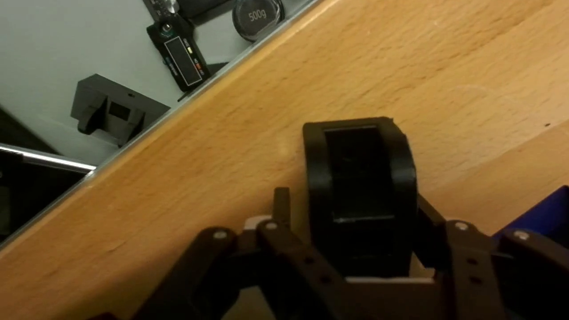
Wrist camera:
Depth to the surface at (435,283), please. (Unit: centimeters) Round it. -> The surface at (435,283) lies at roughly 10 centimeters from the camera.
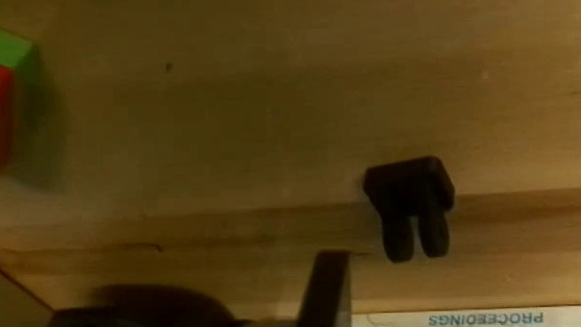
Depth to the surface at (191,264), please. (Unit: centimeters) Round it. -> The surface at (191,264) lies at roughly 44 centimeters from the camera.
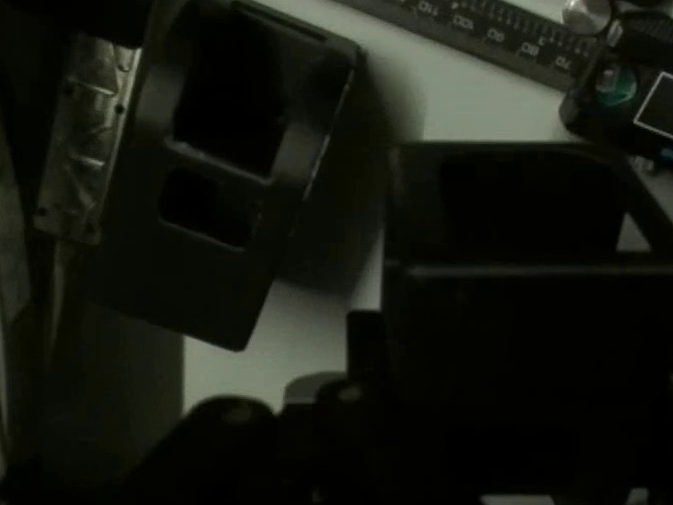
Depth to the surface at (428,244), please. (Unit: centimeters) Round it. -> The surface at (428,244) lies at roughly 12 centimeters from the camera.
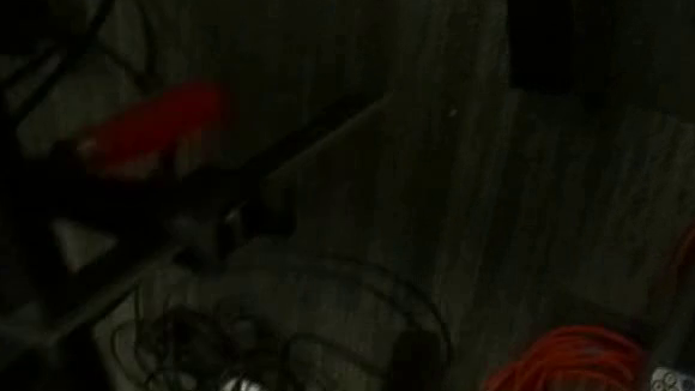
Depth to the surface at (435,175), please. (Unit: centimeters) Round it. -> The surface at (435,175) lies at roughly 123 centimeters from the camera.
